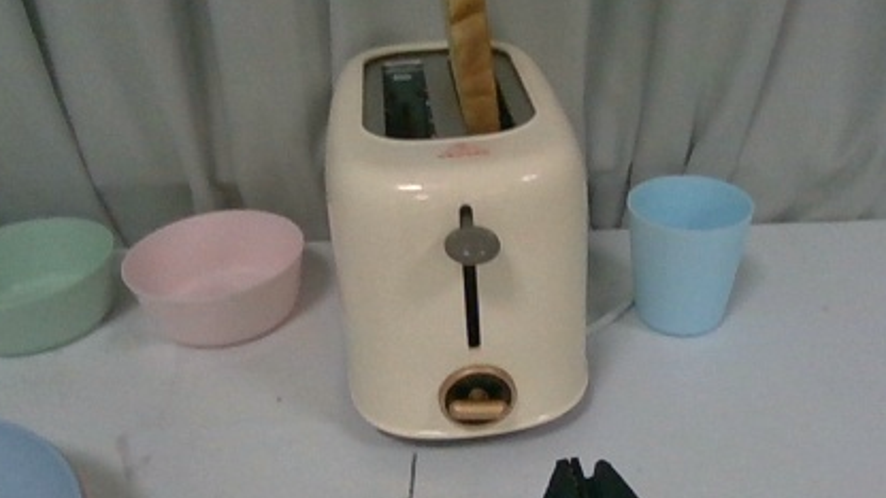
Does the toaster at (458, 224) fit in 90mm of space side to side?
no
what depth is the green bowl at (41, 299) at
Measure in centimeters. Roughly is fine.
52
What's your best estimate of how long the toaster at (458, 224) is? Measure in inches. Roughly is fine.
7
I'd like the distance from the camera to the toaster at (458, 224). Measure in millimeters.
385
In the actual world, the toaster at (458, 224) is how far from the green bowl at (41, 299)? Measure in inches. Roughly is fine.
12
